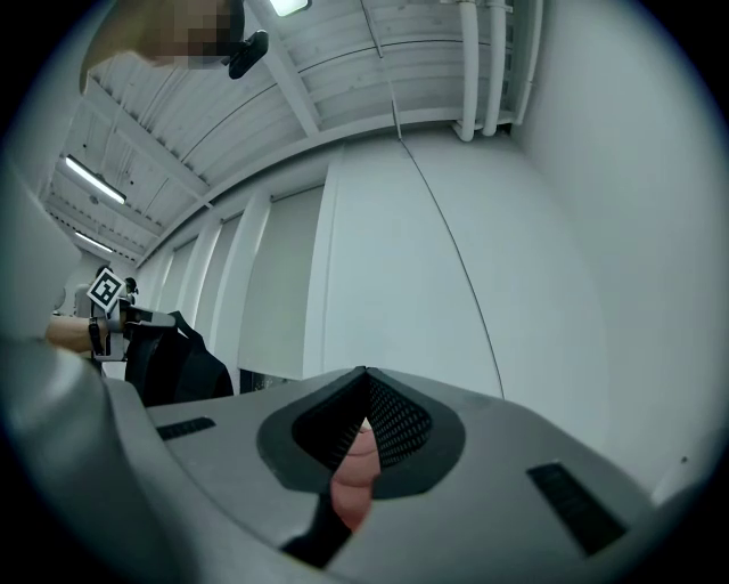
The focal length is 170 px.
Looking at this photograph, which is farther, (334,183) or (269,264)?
(269,264)

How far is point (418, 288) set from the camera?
0.720 m

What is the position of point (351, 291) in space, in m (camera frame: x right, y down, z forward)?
(-0.075, 0.027, 0.796)

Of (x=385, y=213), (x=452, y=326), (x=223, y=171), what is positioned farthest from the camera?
(x=223, y=171)

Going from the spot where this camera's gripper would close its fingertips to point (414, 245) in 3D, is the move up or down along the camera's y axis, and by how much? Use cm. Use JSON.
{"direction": "up", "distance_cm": 24.1}

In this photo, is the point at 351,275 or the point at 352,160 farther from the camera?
the point at 352,160

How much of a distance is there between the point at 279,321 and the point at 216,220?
70.72 inches

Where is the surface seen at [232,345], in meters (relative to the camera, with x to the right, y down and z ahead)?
(-0.982, 0.434, 1.036)

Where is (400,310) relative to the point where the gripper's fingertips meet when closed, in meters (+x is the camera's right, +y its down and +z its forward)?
(0.145, 0.053, 0.604)

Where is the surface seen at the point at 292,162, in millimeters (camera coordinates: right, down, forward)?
(-723, -1182, 1375)

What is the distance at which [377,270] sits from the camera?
2.615 feet

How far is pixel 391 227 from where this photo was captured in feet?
2.804

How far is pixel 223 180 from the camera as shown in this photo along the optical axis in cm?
138.4

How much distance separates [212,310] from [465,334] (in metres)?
1.943

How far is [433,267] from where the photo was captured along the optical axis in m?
0.731

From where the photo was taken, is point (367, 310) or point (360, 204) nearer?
point (367, 310)

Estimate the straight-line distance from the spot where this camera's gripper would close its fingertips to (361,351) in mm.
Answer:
630

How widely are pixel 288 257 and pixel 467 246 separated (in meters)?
1.171

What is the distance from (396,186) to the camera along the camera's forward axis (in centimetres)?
94.2

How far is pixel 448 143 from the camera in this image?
3.221ft

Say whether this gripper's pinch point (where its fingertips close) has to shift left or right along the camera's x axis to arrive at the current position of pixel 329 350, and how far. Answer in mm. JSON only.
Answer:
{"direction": "left", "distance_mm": 160}

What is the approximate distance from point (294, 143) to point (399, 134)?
33.52 inches

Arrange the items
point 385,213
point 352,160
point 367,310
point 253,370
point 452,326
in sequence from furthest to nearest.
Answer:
1. point 352,160
2. point 253,370
3. point 385,213
4. point 367,310
5. point 452,326

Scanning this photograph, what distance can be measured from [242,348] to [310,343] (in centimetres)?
78.5

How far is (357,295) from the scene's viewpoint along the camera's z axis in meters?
0.782

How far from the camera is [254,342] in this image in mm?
1070

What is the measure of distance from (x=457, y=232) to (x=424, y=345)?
54.3 centimetres
